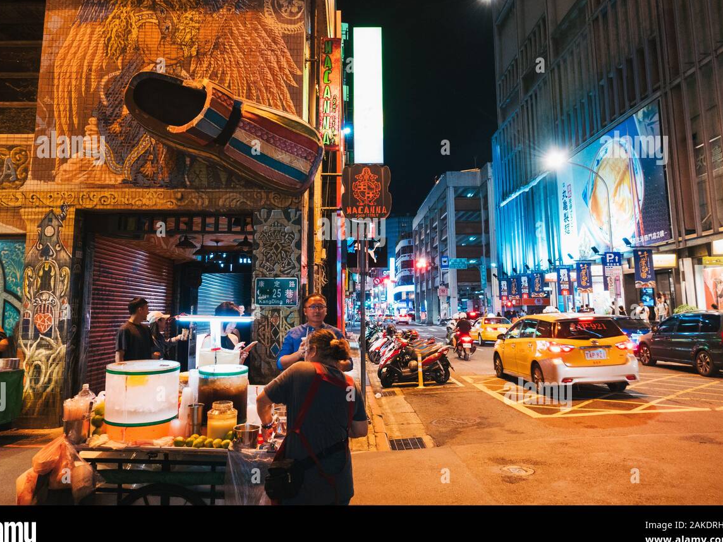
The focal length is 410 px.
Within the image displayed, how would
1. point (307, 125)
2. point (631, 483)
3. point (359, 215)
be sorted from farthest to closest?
point (359, 215), point (307, 125), point (631, 483)

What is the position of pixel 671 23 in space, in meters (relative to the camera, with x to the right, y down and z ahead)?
(18.96, -15.21, 25.19)

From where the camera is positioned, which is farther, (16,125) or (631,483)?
(16,125)

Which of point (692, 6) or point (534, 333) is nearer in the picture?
point (534, 333)

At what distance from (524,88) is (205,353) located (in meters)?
56.5

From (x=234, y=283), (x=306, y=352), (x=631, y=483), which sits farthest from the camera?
(x=234, y=283)

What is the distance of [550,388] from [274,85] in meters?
9.03

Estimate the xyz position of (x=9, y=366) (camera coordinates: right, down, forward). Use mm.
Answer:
(-6182, 1663, 7086)

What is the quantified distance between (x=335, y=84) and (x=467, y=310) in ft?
196

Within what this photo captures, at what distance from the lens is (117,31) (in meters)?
8.04

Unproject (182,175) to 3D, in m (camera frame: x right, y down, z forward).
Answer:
(-3.49, -1.86, 7.87)

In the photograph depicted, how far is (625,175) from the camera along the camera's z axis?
2851cm

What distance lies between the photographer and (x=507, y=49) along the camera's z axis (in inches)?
2260

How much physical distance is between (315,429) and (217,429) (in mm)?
1230

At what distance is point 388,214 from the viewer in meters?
9.41

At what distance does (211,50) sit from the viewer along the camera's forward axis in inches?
319

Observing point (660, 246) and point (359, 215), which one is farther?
point (660, 246)

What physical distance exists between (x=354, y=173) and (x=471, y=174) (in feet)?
212

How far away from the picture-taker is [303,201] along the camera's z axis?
8.09m

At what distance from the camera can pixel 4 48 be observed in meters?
8.63

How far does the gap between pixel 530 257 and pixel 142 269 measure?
45657mm

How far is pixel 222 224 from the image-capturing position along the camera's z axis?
829 centimetres

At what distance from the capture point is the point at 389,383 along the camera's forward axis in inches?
464
